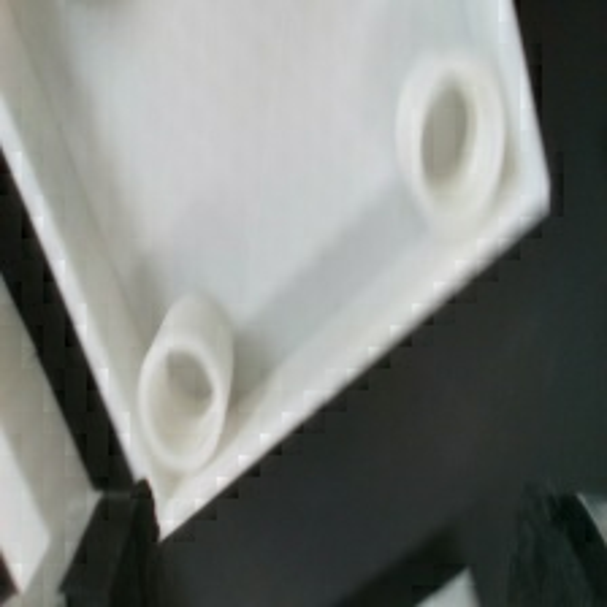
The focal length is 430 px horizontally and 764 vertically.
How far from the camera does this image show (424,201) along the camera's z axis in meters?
0.15

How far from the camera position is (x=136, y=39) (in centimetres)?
16.8

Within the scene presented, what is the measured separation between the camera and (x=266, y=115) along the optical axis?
173mm

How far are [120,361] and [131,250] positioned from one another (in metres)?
0.03

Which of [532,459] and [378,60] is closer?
[378,60]

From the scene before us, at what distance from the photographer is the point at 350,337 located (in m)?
0.17

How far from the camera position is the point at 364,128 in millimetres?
174

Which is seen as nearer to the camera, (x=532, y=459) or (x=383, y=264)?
(x=383, y=264)

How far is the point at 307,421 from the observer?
0.20 m

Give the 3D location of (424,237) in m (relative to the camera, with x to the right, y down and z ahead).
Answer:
(0.049, -0.015, 0.180)

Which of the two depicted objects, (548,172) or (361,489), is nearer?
(548,172)

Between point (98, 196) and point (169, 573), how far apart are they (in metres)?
0.11

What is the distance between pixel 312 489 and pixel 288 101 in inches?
4.01

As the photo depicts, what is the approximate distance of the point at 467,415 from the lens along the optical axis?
0.654 ft

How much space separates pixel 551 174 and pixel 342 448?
0.11 meters

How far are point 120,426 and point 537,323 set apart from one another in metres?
0.18

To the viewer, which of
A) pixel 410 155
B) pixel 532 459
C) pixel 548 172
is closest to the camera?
pixel 410 155

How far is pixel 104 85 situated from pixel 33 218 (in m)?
0.04

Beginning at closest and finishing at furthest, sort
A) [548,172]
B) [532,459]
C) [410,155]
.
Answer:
[410,155] < [548,172] < [532,459]

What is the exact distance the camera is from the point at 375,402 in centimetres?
19.7

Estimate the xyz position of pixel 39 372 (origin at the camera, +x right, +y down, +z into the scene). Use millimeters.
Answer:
(-119, 18, 191)

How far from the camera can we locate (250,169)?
0.580 ft

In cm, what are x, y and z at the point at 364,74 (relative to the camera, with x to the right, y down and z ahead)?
(2.3, -5.0, 17.1)
